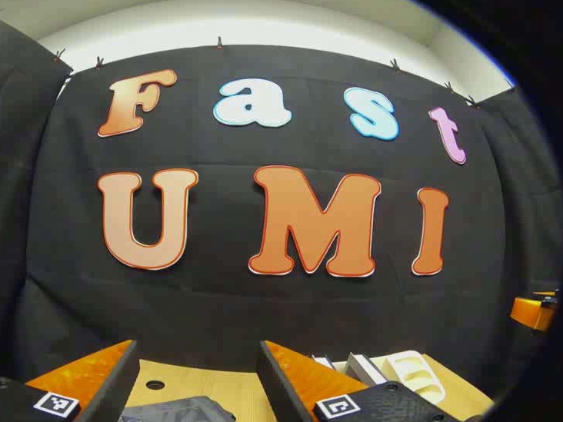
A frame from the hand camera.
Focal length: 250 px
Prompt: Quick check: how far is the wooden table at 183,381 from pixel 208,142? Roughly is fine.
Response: 83 cm

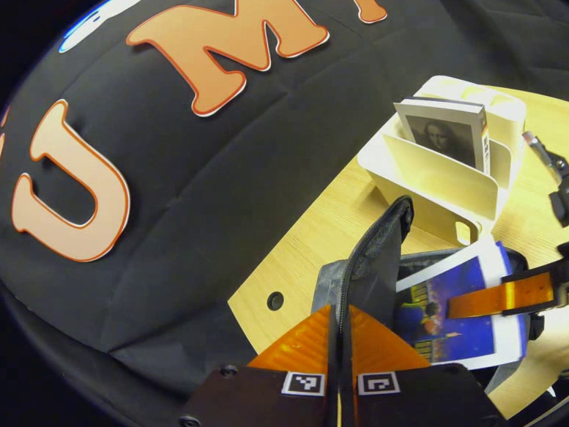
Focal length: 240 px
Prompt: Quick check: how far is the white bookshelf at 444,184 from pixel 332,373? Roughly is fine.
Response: 43 cm

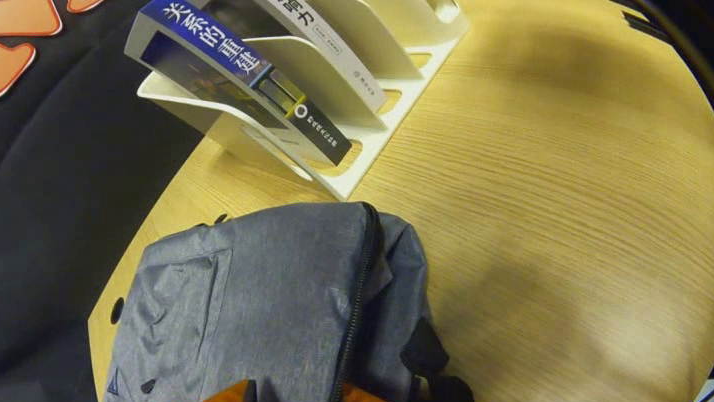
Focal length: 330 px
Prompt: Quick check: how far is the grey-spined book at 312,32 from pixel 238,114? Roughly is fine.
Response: 13 cm

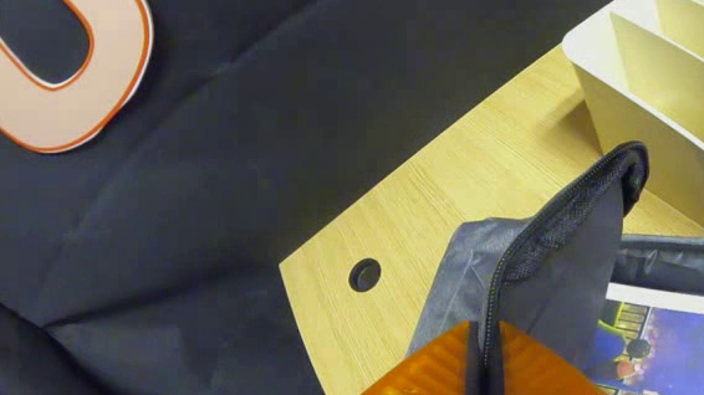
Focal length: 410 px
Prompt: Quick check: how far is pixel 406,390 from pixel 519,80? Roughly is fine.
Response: 63 cm

